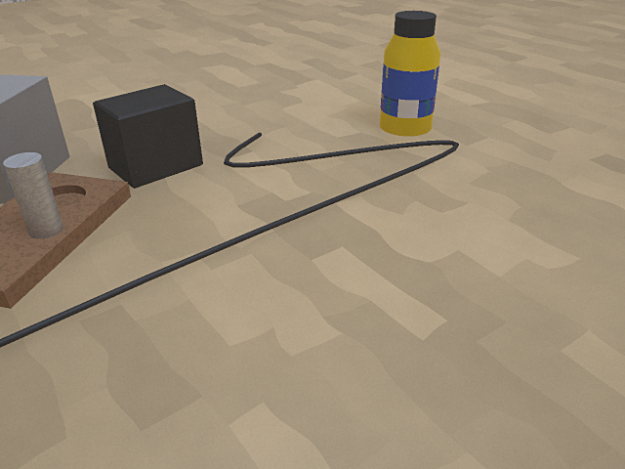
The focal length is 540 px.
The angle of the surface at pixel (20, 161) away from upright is 89°.
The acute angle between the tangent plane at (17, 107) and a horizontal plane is 90°.
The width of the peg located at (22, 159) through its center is 1.8 cm.
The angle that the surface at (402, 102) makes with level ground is 90°.
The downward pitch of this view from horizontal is 34°.
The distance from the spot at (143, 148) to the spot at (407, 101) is 19.8 cm.
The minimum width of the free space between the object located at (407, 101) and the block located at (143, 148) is 14.9 cm.
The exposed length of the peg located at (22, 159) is 4.3 cm.
